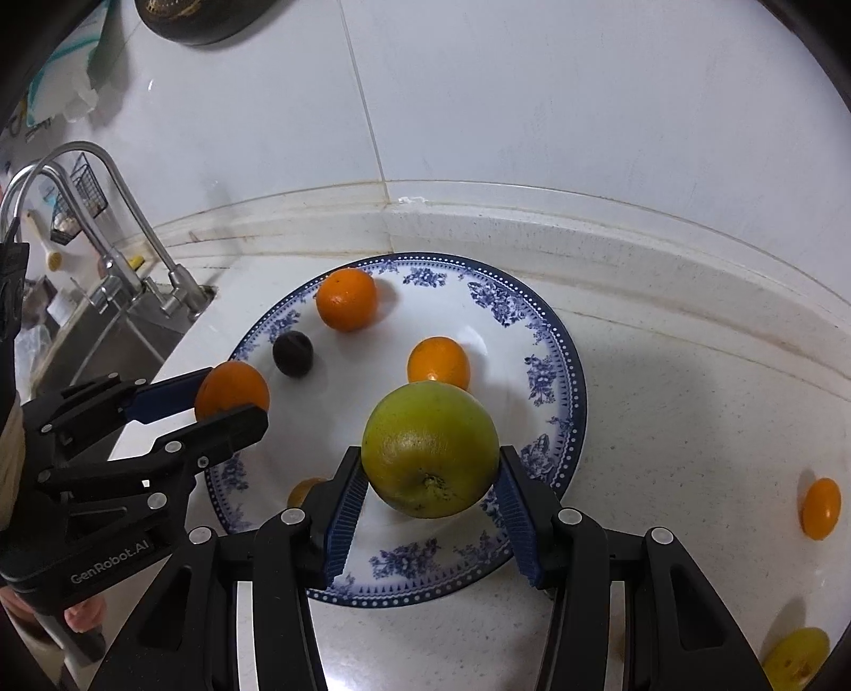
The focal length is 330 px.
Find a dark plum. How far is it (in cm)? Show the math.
Pixel: (292, 353)
Edges: (293, 329), (293, 378)
Span in pixels = 378 − 329 = 49 px
True span ≈ 2.9 cm
Distance from the camera = focal length × true span ÷ span in pixels = 330 × 2.9 ÷ 49 = 19.5 cm
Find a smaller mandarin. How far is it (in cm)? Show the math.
Pixel: (437, 363)
Edges: (409, 357), (470, 365)
Span in pixels = √((470 − 409)² + (365 − 357)²) = 62 px
True span ≈ 2.9 cm
Distance from the camera = focal length × true span ÷ span in pixels = 330 × 2.9 ÷ 62 = 15.4 cm
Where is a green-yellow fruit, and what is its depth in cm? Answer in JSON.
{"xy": [431, 448], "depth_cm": 9.6}
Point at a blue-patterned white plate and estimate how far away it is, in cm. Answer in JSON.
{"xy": [554, 339], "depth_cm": 16.7}
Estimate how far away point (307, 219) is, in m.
0.254
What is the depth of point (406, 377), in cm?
18.0
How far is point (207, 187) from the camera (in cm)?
27.1
